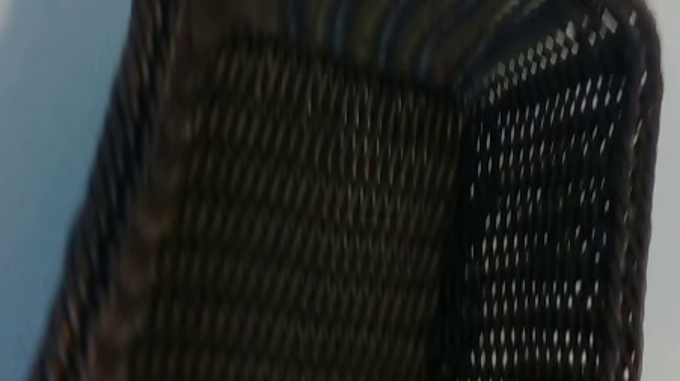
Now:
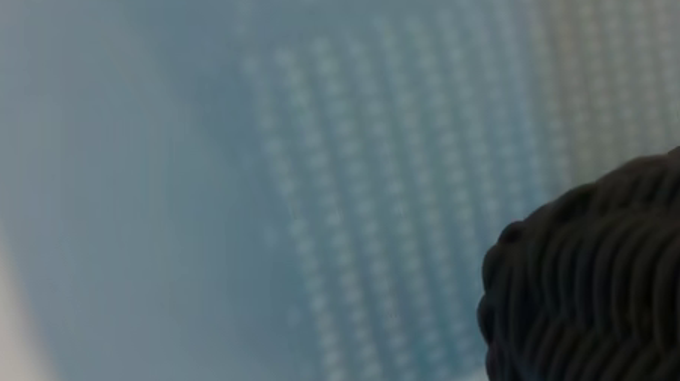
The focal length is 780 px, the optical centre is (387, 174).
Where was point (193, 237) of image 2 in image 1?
[30, 203]
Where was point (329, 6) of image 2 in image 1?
[121, 37]
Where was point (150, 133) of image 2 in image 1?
out of view
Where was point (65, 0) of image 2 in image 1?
out of view
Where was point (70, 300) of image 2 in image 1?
out of view
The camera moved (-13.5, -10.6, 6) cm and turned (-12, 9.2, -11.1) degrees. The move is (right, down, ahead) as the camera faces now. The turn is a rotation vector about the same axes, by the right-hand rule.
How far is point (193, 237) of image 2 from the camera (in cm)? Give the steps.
Same point in image 1: (30, 203)
Lens distortion: small
With the camera's turn undone = (30, 203) rotated by (12, -9.2, 11.1) degrees = (-128, -58)
Parallax in x = -128 - 193 = -321 px
Pixels from centre = -128 - 387 = -515 px
Depth = (focal length * move right - pixels from centre * move ahead) / parallax = (780 * (-13.5) - (-515) * 6) / (-321) = (-10530 - (-3090)) / (-321) = -7440 / (-321) = 23.2 cm
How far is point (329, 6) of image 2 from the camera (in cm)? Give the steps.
Same point in image 1: (121, 37)
Lens distortion: small
With the camera's turn undone = (121, 37) rotated by (12, -9.2, 11.1) degrees = (1, -228)
Parallax in x = 1 - 329 = -328 px
Pixels from centre = 1 - 387 = -386 px
Depth = (focal length * move right - pixels from centre * move ahead) / parallax = (780 * (-13.5) - (-386) * 6) / (-328) = (-10530 - (-2316)) / (-328) = -8214 / (-328) = 25.0 cm
